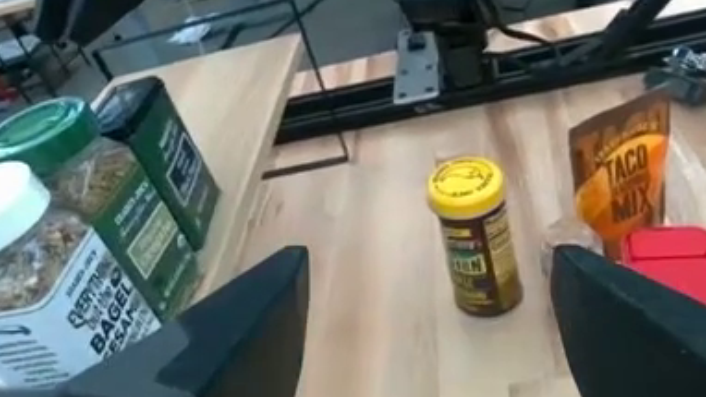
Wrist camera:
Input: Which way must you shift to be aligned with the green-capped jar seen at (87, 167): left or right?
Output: My answer: left.
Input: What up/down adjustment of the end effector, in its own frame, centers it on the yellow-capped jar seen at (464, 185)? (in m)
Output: It's 0.078 m down.
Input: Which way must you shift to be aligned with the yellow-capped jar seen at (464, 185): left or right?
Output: My answer: right.
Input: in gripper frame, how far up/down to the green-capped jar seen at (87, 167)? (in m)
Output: You'd move 0.024 m down.
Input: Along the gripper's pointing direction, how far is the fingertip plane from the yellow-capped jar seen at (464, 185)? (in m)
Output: Approximately 0.248 m.
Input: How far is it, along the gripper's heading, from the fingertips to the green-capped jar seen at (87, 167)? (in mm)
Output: Looks like 128 mm.
